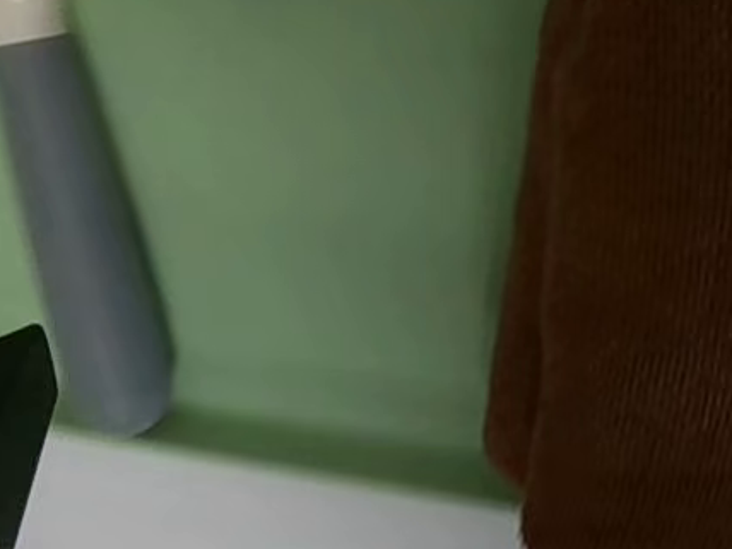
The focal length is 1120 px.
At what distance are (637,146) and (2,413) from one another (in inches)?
4.21

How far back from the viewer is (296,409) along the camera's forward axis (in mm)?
256

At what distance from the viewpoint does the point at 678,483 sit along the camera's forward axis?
18.8 centimetres

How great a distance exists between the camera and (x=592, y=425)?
18.9cm

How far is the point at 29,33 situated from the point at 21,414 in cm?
13.3

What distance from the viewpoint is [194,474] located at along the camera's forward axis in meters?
0.269

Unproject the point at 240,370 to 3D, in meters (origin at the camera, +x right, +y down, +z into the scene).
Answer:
(-0.029, 0.023, 0.257)

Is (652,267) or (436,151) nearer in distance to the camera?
(652,267)

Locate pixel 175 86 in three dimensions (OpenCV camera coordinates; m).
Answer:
(-0.040, -0.038, 0.240)

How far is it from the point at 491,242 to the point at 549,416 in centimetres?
5.2

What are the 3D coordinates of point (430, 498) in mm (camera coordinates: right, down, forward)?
(15, 51, 251)

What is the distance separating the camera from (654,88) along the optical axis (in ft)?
0.567

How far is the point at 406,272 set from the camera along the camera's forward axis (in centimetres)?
23.9

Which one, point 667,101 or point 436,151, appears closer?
point 667,101

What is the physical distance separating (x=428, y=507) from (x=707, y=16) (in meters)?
0.131

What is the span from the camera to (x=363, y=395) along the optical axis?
25.1cm

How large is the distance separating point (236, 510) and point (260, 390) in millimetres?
34

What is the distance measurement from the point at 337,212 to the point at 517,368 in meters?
0.051

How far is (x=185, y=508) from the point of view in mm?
272

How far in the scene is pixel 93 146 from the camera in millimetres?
235
